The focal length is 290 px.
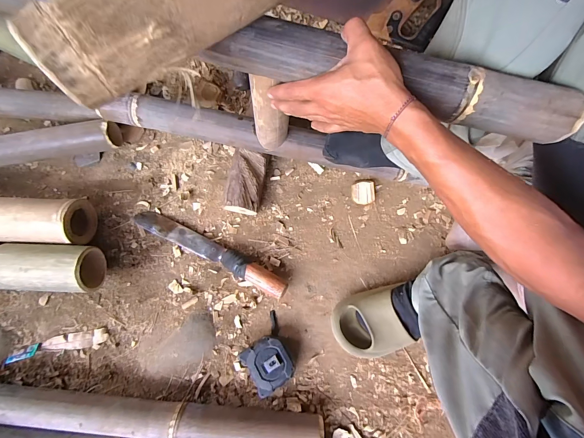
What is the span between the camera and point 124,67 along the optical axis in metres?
0.220

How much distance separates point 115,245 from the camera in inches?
23.32

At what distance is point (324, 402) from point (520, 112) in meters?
0.522

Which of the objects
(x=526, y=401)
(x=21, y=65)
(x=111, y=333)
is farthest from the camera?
(x=21, y=65)

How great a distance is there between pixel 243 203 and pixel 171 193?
174 mm

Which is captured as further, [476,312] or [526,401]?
[476,312]

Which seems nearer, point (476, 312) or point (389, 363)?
point (476, 312)

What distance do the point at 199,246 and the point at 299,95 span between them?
36.6cm

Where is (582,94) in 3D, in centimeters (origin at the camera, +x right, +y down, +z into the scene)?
(30.6, -13.1, 30.7)

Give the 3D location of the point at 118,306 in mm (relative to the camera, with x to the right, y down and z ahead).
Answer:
(-337, 171, 567)

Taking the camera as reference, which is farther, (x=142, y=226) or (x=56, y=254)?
(x=142, y=226)

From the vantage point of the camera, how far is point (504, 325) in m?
0.318

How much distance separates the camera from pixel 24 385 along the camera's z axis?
0.538 metres

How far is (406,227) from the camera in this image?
22.81 inches

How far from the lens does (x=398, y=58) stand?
0.303 meters

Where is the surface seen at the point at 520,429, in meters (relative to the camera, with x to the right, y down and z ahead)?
(0.165, 0.152, 0.211)

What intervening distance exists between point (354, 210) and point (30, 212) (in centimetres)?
59.3

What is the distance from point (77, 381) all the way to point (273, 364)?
1.238 ft

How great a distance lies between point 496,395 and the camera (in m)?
0.264

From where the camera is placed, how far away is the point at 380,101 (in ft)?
0.921

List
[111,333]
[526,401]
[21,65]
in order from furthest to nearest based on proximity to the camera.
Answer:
[21,65]
[111,333]
[526,401]

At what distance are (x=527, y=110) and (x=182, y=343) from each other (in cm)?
59.6

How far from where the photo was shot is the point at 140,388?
532mm
